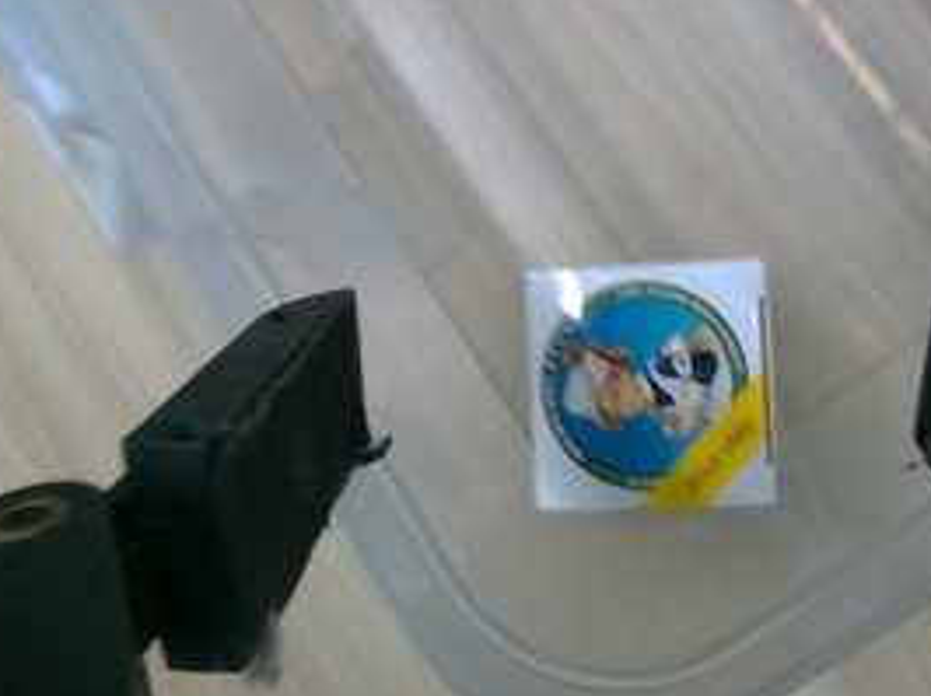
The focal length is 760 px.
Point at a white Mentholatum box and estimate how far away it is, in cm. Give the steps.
Location: (645, 334)
Opposite edges: (645, 268), (656, 506)
Size in the image = √((656 - 645)² + (506 - 268)²) = 238 px
Actual size ≈ 4.3 cm
Depth = focal length · actual size / size in the image = 760 · 4.3 / 238 = 13.7 cm
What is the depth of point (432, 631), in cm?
20.9
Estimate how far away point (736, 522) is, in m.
0.202
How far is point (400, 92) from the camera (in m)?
0.215
